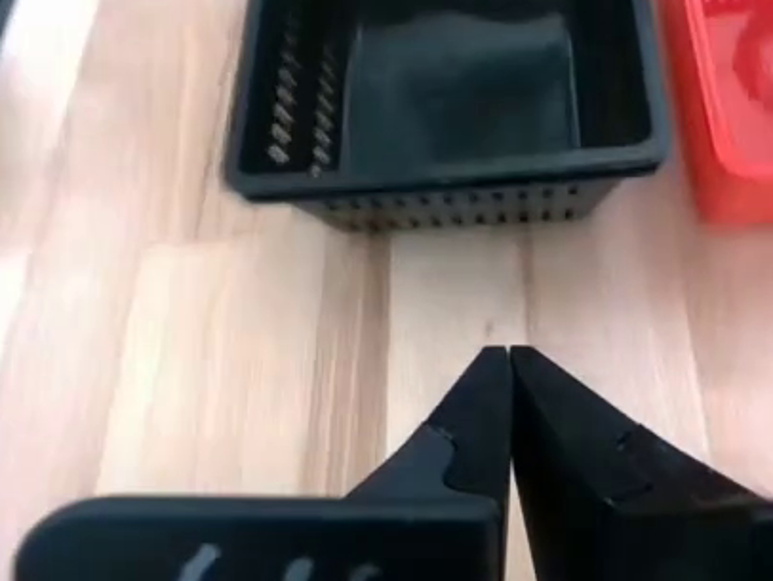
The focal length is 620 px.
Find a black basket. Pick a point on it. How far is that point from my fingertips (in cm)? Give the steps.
Where the fingertips would meet: pixel (507, 368), depth: about 10.9 cm
Black basket: pixel (450, 100), depth: about 22.1 cm
Ahead = object depth - fingertip depth = 22.1 - 10.9 = 11.2 cm
Right of the fingertips: about -1.0 cm
Down from the fingertips: about -7.7 cm
Straight-line distance = sqrt(ahead^2 + right^2 + down^2) = sqrt(11.2^2 + (-1.0)^2 + (-7.7)^2) = 13.6 cm
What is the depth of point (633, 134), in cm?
15.7
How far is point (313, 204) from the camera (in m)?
0.17
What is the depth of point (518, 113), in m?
0.21
